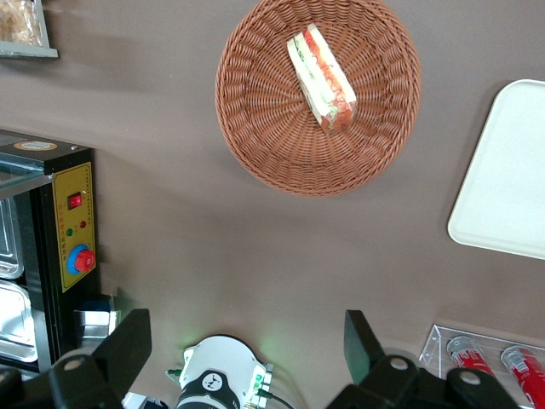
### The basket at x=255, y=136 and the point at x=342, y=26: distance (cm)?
20.6 cm

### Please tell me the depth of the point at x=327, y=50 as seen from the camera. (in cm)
43.9 cm

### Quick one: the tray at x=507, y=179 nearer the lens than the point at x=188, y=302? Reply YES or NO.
YES

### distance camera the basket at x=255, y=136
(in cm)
54.4 cm

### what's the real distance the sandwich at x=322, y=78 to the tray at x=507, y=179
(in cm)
34.6 cm

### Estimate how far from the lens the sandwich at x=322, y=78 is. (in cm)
42.0 cm

